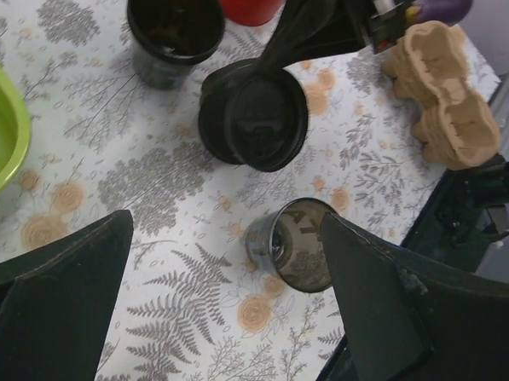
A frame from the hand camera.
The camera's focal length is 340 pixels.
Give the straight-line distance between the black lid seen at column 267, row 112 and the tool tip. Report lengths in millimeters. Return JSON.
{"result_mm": 182}
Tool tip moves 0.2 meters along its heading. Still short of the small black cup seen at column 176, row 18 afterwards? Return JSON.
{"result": true}
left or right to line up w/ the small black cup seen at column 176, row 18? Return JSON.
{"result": "left"}
